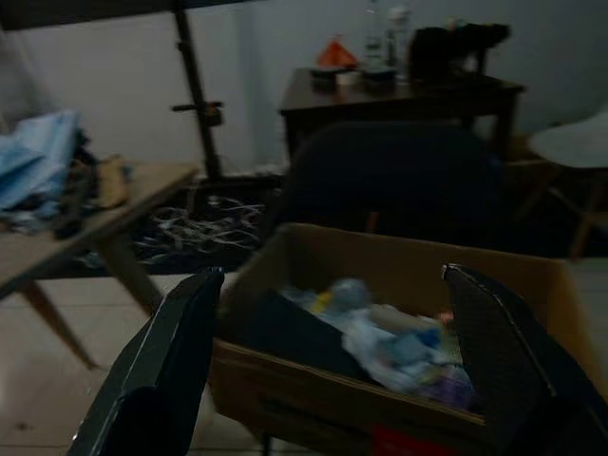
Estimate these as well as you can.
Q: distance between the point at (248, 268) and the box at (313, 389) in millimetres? 265 mm
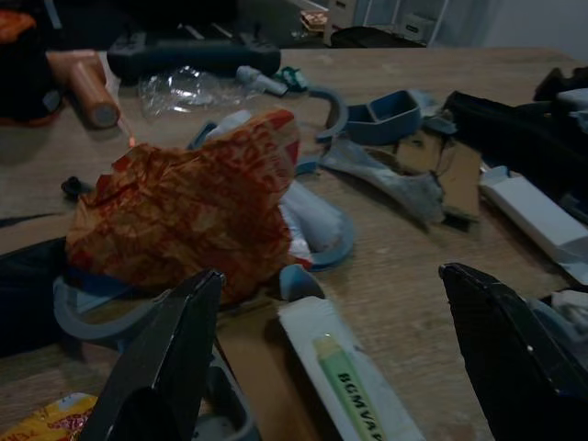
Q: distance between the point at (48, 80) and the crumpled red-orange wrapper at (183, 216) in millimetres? 268 mm
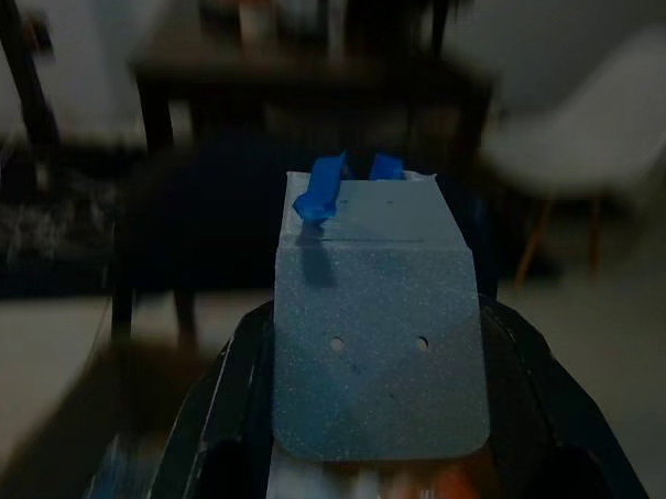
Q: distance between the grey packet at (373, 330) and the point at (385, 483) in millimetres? 455 mm
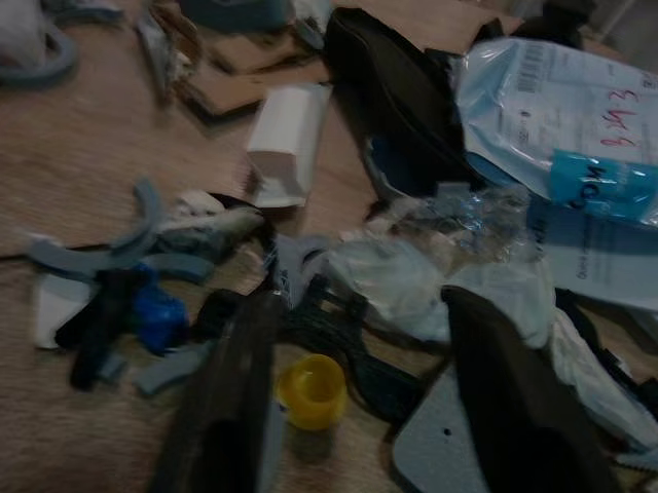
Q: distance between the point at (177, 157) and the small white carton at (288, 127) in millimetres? 71 mm
